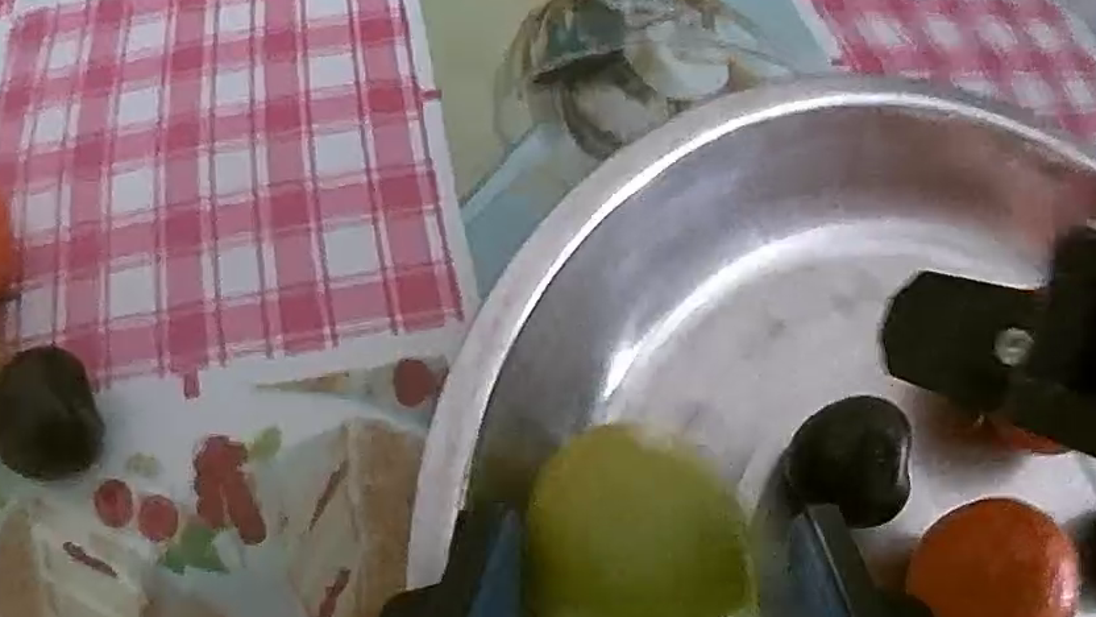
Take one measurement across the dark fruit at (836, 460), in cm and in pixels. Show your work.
Physical size ≈ 2.7 cm
Edges: (783, 459), (908, 463)
Apparent size = √((908 - 783)² + (463 - 459)²) = 125 px
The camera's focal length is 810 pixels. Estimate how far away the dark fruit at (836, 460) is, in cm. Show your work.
Depth = focal length · physical size / apparent size = 810 · 2.7 / 125 = 17.5 cm
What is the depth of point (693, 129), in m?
0.164
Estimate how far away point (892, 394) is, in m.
0.187
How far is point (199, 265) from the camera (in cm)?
16.0
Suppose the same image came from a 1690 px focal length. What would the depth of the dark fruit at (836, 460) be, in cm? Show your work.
Depth = focal length · physical size / apparent size = 1690 · 2.7 / 125 = 36.5 cm
